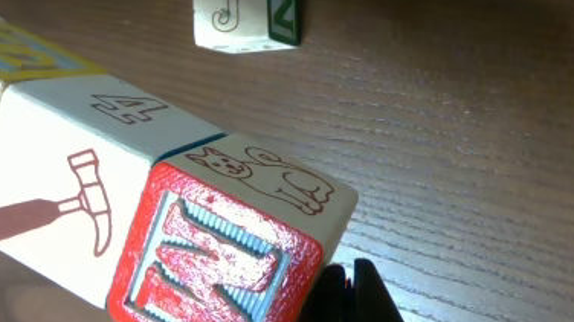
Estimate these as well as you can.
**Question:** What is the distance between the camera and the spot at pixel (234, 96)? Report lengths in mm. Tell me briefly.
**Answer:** Depth: 212 millimeters.

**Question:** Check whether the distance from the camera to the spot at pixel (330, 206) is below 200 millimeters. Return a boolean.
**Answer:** true

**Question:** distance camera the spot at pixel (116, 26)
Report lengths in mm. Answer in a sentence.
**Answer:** It's 231 millimeters away.

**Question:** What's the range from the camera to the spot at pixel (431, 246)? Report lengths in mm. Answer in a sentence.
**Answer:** The depth is 187 millimeters.

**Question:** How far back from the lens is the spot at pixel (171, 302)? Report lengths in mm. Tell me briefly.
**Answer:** Roughly 92 millimeters from the viewpoint.

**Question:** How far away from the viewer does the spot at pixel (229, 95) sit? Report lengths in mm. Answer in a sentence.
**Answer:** It's roughly 213 millimeters from the lens.

